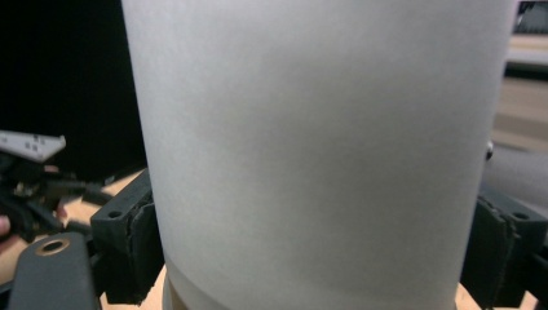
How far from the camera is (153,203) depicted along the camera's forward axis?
72 mm

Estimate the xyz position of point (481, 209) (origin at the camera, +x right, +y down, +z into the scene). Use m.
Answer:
(0.051, 0.014, 0.068)

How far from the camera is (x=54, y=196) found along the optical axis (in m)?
0.36

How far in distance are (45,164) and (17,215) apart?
0.07 meters

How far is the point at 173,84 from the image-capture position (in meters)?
0.05

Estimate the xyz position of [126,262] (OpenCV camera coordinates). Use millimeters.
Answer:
(-35, 26, 66)

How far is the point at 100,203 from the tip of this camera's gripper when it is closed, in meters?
0.39

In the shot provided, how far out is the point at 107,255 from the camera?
0.212 ft

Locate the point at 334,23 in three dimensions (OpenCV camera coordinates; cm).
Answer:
(0.8, -1.8, 3.8)

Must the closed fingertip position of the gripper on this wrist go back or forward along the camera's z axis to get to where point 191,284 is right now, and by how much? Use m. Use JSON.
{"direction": "back", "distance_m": 0.050}

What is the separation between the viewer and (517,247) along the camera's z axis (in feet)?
0.20

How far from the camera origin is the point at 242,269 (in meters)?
0.05

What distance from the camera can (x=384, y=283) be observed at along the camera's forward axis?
0.05 meters

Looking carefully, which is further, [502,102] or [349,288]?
[502,102]

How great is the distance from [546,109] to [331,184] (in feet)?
5.00

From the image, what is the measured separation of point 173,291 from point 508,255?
0.258ft

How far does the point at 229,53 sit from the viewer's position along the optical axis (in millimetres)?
42

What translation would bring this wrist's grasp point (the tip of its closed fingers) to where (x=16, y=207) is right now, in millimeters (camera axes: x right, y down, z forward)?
(-290, 51, 193)

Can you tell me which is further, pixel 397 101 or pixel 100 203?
pixel 100 203

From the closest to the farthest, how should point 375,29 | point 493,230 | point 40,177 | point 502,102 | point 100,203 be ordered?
point 375,29 < point 493,230 < point 40,177 < point 100,203 < point 502,102

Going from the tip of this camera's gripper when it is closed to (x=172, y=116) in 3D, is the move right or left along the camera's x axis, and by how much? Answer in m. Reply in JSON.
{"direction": "left", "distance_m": 0.027}

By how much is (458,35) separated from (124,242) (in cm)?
7.5

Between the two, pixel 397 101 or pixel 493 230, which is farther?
pixel 493 230

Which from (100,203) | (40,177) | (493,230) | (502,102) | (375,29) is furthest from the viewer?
(502,102)

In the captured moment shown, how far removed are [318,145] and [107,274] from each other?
0.193 ft

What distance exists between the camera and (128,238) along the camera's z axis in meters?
0.07
